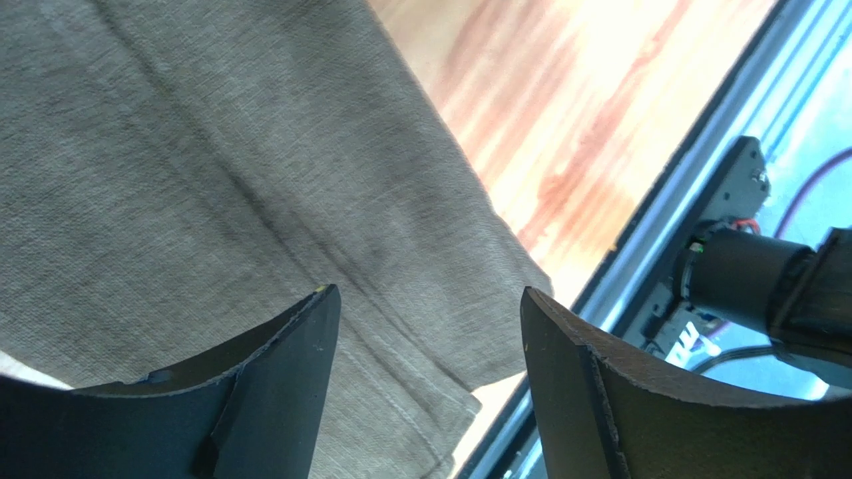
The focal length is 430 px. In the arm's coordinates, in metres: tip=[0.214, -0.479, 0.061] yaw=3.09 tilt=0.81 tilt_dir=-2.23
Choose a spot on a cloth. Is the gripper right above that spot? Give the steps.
Cloth: pixel (235, 171)
Spot straight below the gripper: (374, 264)
Gap right in the image ≈ -0.052 m
Gap up in the image ≈ 0.041 m
Image right, in the arm's axes = (cos(yaw), sin(yaw)) = (cos(3.09), sin(3.09)) = (-0.999, 0.052)
Image up, in the arm's axes = (-sin(yaw), cos(yaw)) = (-0.052, -0.999)
Move = gap right × image right + gap up × image up = -0.052 × (-0.999, 0.052) + 0.041 × (-0.052, -0.999) = (0.050, -0.044) m
New position = tip + move = (0.214, -0.479) + (0.050, -0.044) = (0.264, -0.523) m
Length of the move = √(0.050² + (-0.044)²) = 0.067 m
Lined up (within 0.02 m)? 0.067 ≥ 0.02, so no
